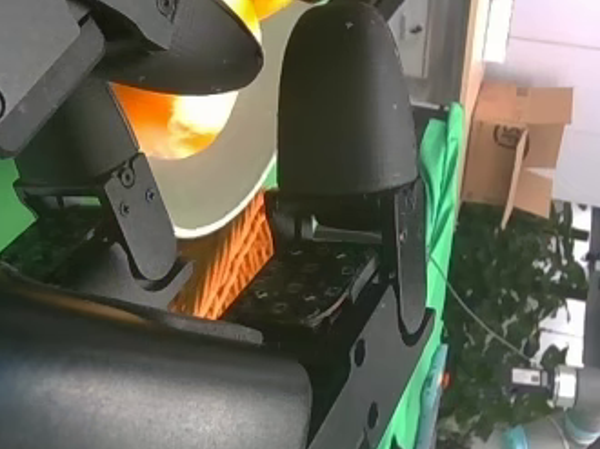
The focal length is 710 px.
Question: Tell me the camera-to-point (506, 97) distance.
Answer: Point (506, 97) lies at roughly 8.0 feet from the camera.

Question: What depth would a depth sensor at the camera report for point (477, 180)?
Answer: Along the camera's viewing axis, point (477, 180) is 8.2 feet out.

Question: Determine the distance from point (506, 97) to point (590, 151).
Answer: Measured in 3D, the distance from point (506, 97) to point (590, 151) is 1.5 feet.

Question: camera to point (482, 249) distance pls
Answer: From the lens, point (482, 249) is about 14.0 feet away.

